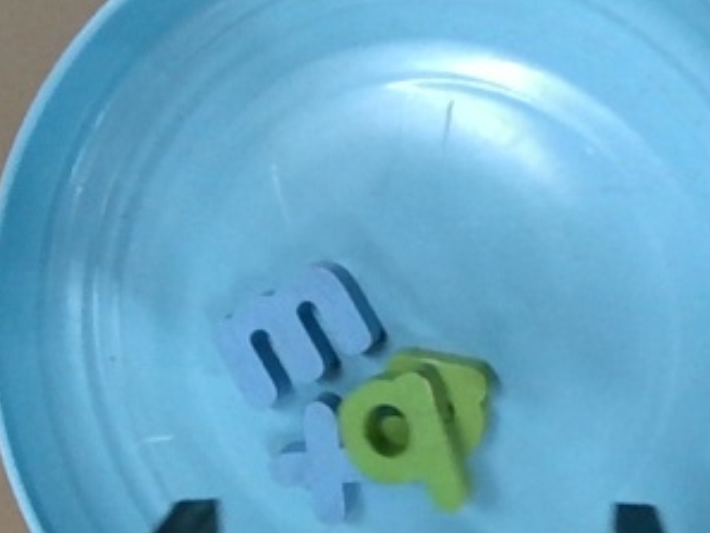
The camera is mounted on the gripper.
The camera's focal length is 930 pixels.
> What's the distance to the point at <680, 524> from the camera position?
Its depth is about 19.8 centimeters.
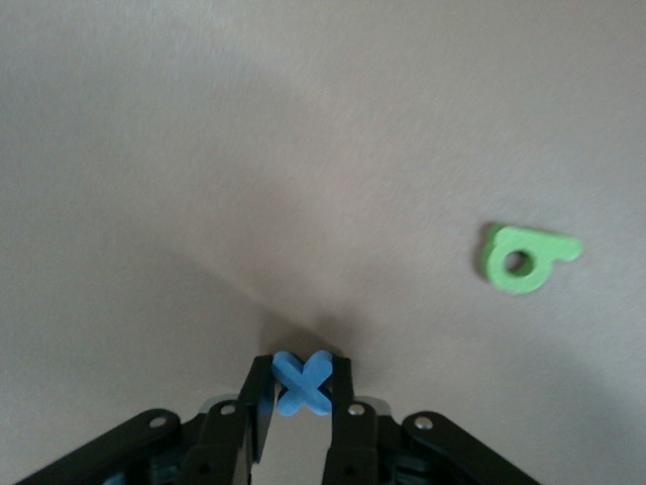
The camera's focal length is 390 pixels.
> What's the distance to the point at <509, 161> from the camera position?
Its depth is about 14.3 centimeters.
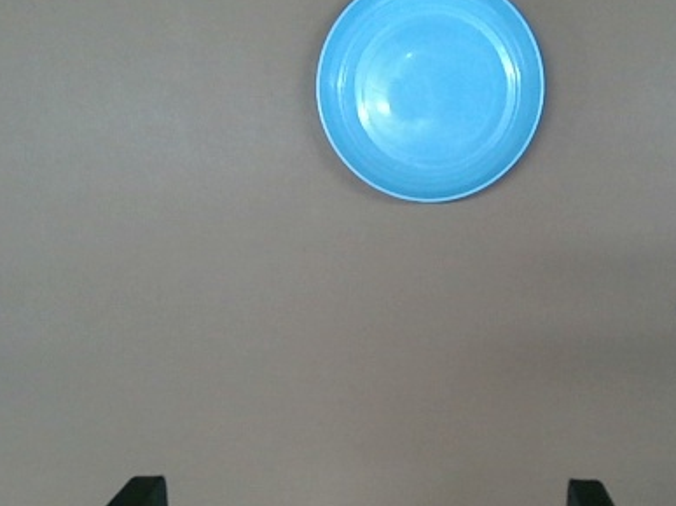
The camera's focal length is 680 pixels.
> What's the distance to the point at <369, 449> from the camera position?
Its depth is about 65.7 centimeters.
